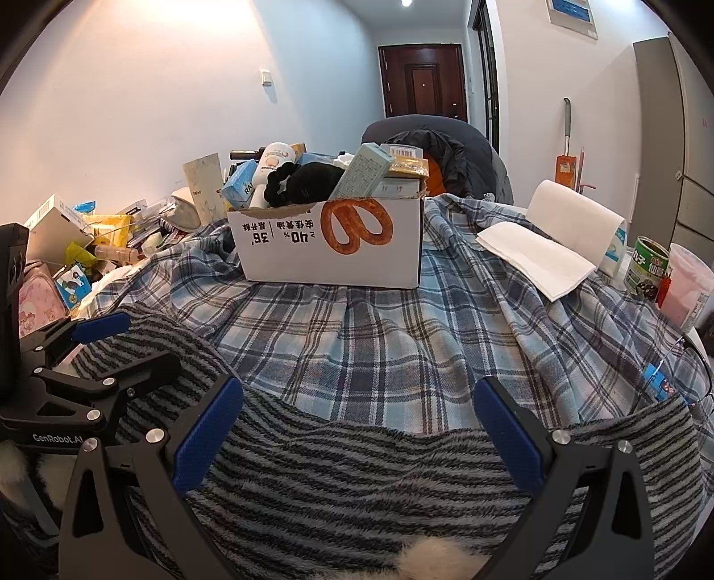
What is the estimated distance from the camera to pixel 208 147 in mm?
892

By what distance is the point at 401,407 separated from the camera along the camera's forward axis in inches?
6.72

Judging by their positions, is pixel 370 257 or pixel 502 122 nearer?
pixel 370 257

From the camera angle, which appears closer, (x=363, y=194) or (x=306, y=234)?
(x=363, y=194)

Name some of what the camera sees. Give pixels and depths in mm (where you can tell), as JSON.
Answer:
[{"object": "paper towel roll", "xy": [576, 223], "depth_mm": 244}, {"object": "fleece", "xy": [357, 473], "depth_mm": 111}, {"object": "pink cup", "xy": [687, 286]}, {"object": "can", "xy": [647, 268]}]

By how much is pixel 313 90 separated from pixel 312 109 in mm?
172

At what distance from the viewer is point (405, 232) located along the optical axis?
0.786 ft

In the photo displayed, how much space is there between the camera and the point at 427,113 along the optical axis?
321.4 cm

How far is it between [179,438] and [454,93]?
432.4cm

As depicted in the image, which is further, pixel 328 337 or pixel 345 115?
pixel 345 115

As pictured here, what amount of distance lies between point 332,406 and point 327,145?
2145 mm

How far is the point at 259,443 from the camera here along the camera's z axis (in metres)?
0.125

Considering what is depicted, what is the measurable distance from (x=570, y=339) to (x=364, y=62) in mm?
3550

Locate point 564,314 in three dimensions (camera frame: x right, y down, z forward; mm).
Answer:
(193, 16, 200)

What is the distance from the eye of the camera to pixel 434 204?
416mm

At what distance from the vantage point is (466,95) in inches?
111.76

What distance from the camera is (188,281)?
0.288m

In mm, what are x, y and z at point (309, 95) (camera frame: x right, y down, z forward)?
(-322, -1419, 1519)
